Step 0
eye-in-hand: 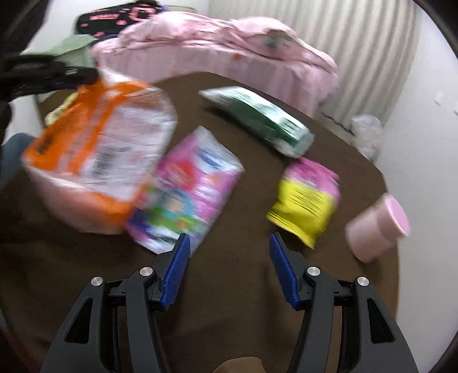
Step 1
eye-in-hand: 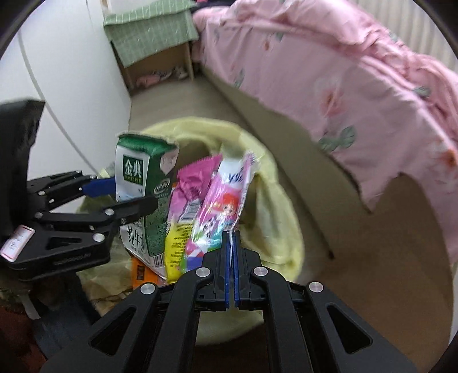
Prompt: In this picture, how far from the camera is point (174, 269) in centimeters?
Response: 15 cm.

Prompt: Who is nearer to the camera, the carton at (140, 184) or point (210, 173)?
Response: The carton at (140, 184).

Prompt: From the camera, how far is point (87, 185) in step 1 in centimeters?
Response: 13 cm.

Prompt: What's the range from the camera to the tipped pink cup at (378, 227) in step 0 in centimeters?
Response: 13 cm.

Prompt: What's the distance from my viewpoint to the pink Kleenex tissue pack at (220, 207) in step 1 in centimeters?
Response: 14 cm.

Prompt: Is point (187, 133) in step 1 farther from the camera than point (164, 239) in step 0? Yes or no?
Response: Yes.

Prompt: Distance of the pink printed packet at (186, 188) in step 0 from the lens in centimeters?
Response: 15 cm.

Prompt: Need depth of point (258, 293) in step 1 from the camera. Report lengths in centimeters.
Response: 7 cm.

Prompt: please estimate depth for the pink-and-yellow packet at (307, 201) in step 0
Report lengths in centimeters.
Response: 15 cm.

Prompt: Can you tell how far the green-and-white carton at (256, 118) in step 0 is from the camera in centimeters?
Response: 22 cm.

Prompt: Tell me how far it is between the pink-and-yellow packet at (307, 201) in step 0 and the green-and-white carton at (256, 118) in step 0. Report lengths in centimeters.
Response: 13 cm.

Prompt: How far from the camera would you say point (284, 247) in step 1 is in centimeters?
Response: 12 cm.

